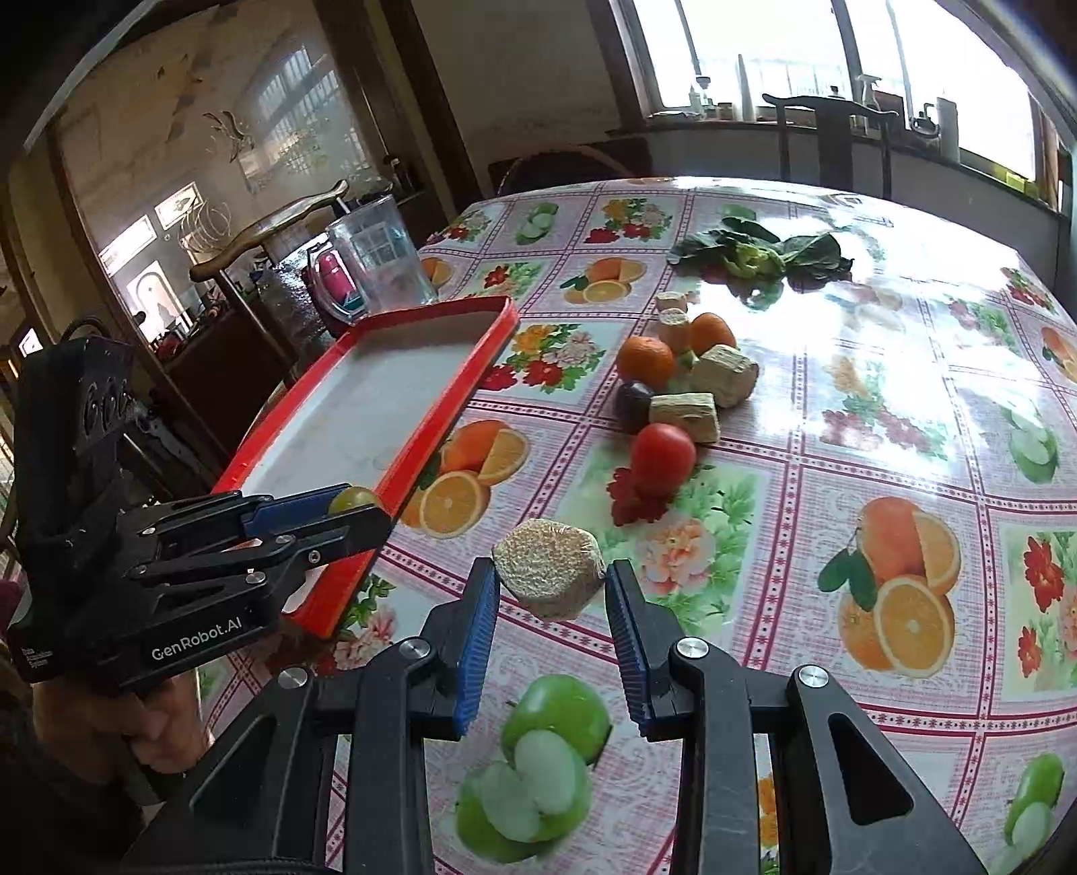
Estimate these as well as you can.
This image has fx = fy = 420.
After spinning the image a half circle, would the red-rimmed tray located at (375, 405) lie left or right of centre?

Right.

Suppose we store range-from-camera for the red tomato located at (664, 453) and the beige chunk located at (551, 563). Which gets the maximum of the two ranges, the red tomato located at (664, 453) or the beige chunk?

The red tomato.

